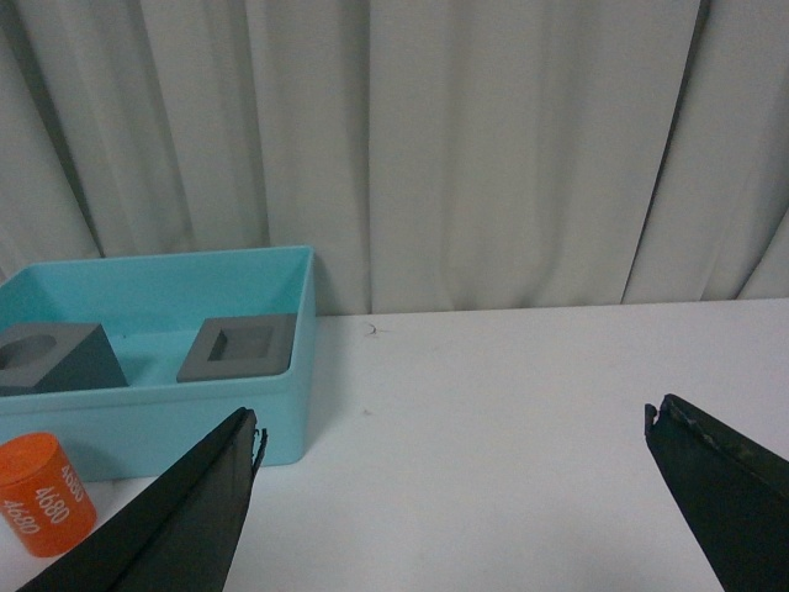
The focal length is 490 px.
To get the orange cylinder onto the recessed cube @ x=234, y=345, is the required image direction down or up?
up

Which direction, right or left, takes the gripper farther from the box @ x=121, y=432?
right

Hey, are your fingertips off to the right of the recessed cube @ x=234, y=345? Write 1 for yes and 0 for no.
1

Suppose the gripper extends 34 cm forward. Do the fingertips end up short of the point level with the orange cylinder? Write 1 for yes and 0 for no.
0

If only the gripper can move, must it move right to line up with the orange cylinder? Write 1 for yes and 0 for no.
0

